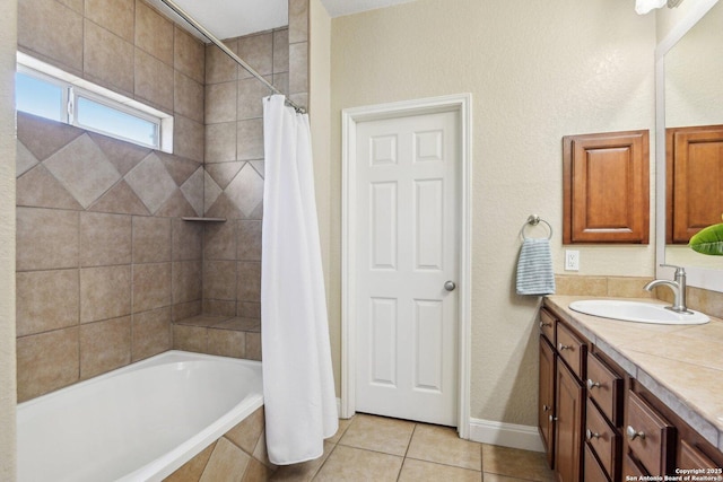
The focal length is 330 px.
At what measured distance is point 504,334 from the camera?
195cm

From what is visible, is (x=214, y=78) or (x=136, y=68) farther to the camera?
(x=214, y=78)

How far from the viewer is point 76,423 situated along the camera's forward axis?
1.58m

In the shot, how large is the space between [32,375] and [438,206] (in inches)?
89.9

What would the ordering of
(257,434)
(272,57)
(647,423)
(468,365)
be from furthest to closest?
(272,57)
(468,365)
(257,434)
(647,423)

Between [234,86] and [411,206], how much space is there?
1.69 metres

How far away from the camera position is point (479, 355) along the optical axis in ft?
6.54

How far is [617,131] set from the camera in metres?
1.77

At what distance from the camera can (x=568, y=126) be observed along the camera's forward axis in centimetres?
184

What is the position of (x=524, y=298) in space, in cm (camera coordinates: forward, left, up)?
(192, -94, -33)

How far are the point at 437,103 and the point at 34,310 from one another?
2381 mm

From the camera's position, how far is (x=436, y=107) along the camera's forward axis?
6.79ft

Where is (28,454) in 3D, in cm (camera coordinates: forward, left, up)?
(138, 138, -89)

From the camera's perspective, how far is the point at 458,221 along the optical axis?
208 centimetres

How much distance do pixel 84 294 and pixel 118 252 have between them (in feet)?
0.96

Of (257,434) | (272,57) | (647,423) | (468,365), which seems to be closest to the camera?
(647,423)

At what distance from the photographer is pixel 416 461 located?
1805 millimetres

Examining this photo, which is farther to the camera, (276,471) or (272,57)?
(272,57)

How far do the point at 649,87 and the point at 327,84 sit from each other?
1830 millimetres

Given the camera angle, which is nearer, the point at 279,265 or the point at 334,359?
the point at 279,265

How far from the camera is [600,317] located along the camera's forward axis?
4.23 feet

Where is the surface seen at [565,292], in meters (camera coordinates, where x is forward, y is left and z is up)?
(1.83, -1.13, -0.29)

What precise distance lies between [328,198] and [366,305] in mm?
780
